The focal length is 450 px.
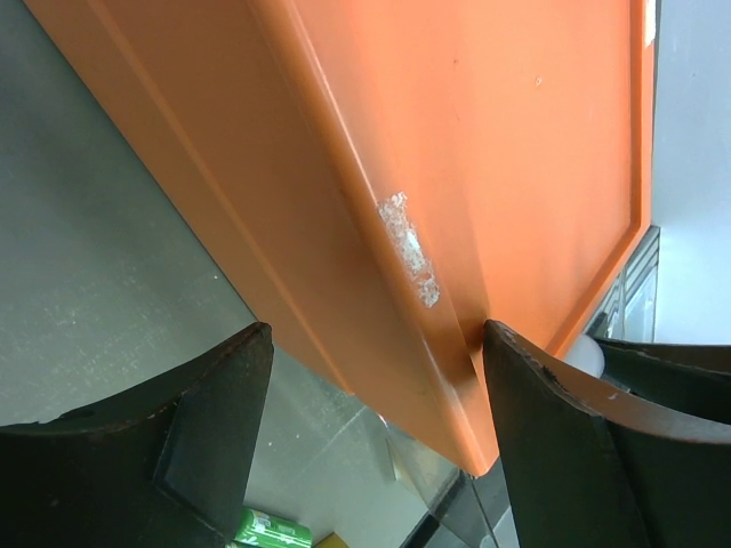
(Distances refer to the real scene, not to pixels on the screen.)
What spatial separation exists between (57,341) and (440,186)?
17.7 cm

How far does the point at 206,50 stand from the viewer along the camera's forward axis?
92 mm

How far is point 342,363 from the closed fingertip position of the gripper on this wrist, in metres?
0.042

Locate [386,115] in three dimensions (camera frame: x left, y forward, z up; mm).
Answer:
(-3, 91, 32)

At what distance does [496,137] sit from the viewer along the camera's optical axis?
0.403ft

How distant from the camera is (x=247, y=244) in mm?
164

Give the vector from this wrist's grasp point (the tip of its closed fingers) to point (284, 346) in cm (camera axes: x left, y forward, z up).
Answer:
(4.7, 9.0, -1.9)

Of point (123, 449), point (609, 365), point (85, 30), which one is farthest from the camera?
point (609, 365)

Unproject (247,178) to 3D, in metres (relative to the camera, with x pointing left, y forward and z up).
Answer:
(0.034, 0.122, 0.026)

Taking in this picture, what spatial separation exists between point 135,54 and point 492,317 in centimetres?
12.9

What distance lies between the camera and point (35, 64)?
6.33 inches

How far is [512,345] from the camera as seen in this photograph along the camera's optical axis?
11.8 centimetres

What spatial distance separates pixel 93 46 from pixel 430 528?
0.489 metres

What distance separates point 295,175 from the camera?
0.101m

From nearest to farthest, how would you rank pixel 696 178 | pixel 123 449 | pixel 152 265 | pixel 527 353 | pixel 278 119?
pixel 123 449 < pixel 278 119 < pixel 527 353 < pixel 152 265 < pixel 696 178

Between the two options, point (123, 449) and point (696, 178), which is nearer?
point (123, 449)

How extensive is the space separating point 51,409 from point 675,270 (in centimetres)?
89.4

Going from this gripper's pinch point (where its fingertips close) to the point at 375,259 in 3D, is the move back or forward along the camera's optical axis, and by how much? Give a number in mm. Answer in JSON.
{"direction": "back", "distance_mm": 48}

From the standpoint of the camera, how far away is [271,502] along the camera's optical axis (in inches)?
11.70

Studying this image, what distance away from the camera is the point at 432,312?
115mm

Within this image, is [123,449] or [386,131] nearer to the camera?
[123,449]

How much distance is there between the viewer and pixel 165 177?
178 millimetres

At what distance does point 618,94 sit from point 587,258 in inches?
2.64

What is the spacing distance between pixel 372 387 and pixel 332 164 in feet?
0.366

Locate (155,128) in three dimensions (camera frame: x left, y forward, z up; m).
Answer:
(0.071, 0.147, 0.049)

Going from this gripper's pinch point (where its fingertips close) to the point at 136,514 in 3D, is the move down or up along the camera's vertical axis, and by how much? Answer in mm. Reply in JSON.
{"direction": "down", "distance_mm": 19}

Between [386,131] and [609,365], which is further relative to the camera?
[609,365]
